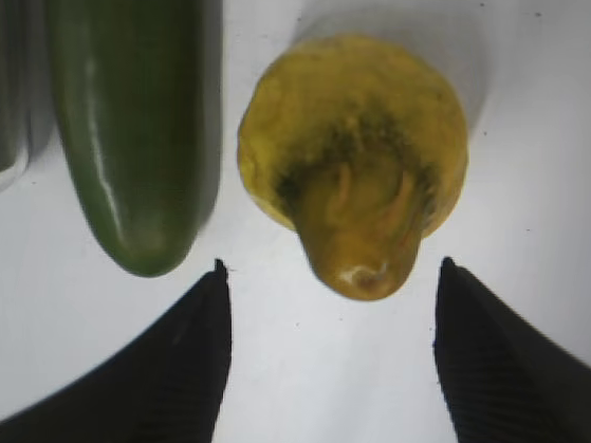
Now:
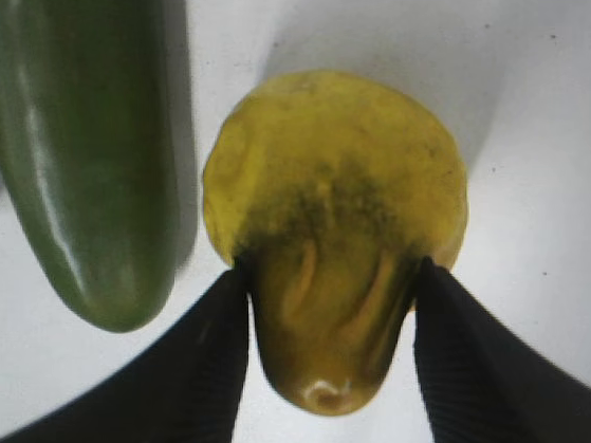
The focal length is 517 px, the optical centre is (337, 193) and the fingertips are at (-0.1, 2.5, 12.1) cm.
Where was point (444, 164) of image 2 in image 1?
[449, 106]
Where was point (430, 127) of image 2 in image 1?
[436, 78]
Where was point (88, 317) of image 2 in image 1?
[120, 259]
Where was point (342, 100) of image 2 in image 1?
[363, 53]
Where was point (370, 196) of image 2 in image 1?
[391, 127]
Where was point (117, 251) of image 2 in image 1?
[153, 195]
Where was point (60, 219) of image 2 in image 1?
[105, 160]
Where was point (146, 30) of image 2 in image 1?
out of view
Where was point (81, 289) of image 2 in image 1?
[118, 228]
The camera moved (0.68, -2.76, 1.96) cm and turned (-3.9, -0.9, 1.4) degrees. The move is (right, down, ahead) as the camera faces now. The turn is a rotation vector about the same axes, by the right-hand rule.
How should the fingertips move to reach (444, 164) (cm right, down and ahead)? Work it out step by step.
In image 1: (449, 106)
Lens distortion: small
With the camera's turn undone = (449, 106) rotated by (3.9, 0.9, -1.4) degrees = (457, 66)
Disparity in y = 66 − 164 = -98 px
Pixels from centre = 66 − 193 = -127 px
Depth = (focal length × move down − pixels from centre × move ahead) ÷ disparity = (517 × (-2.76) − (-127) × 1.96) ÷ (-98) = (-1426.92 − (-248.92)) ÷ (-98) = -1178 ÷ (-98) = 12.0 cm
Right of the camera = (x − centre x) × depth ÷ focal length = (444 − 337) × 12.0 ÷ 517 = 2.5 cm
Down from the camera = (y − centre y) × depth ÷ focal length = (164 − 193) × 12.0 ÷ 517 = -0.7 cm
From the fingertips = (right, down, depth) − fingertips = (2.5, -0.7, 12.0) − (-0.1, 2.5, 12.1) = (2.6, -3.2, -0.1) cm
Would closing now pinch that exact spot? no
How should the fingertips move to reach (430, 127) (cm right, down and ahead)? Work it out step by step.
In image 1: (436, 78)
Lens distortion: small
With the camera's turn undone = (436, 78) rotated by (3.9, 0.9, -1.4) degrees = (443, 37)
Disparity in y = 37 − 127 = -90 px
Pixels from centre = 37 − 193 = -156 px
Depth = (focal length × move down − pixels from centre × move ahead) ÷ disparity = (517 × (-2.76) − (-156) × 1.96) ÷ (-90) = (-1426.92 − (-305.76)) ÷ (-90) = -1121.16 ÷ (-90) = 12.5 cm
Right of the camera = (x − centre x) × depth ÷ focal length = (430 − 337) × 12.5 ÷ 517 = 2.2 cm
Down from the camera = (y − centre y) × depth ÷ focal length = (127 − 193) × 12.5 ÷ 517 = -1.6 cm
From the fingertips = (right, down, depth) − fingertips = (2.2, -1.6, 12.5) − (-0.1, 2.5, 12.1) = (2.3, -4.1, 0.4) cm
Would closing now pinch that exact spot? no
